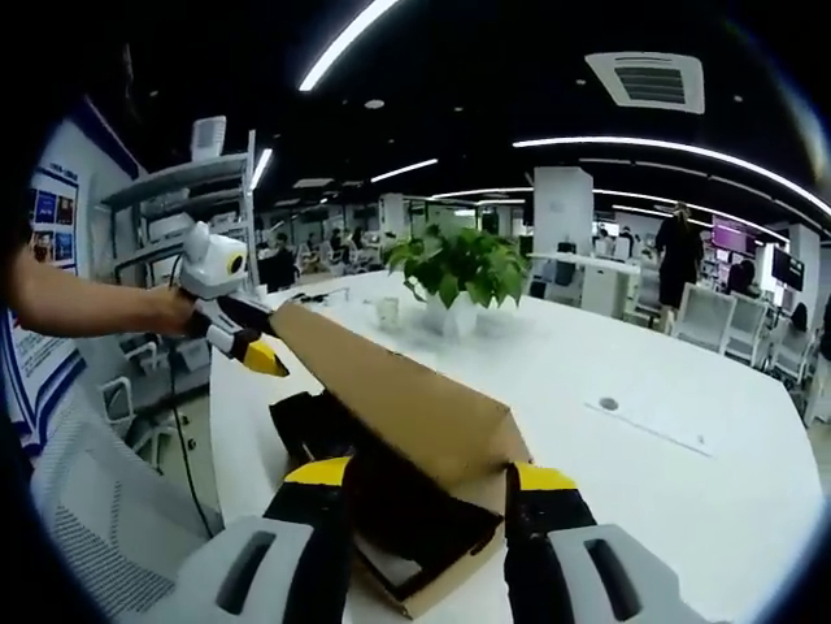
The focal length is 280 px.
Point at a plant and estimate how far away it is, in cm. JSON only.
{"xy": [474, 260], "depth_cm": 63.4}
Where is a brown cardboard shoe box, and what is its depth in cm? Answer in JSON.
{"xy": [460, 436], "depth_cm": 10.7}
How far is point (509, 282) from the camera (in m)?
0.653
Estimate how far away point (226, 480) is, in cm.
27.1
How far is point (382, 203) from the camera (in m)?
5.724
